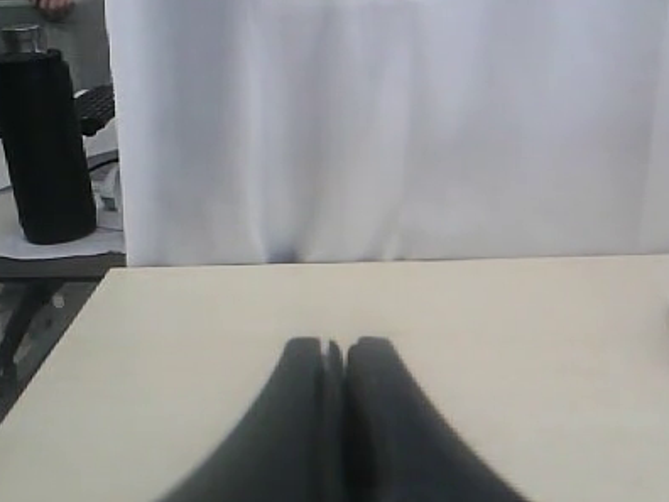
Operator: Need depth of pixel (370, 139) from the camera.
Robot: 0.666 metres
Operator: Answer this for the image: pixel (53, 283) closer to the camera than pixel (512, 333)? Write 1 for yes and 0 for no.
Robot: 0
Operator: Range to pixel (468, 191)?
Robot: 0.682 metres
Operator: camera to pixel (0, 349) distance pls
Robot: 0.981 metres
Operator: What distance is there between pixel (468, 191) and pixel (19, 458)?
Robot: 0.387 metres
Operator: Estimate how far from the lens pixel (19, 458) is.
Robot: 0.492 metres
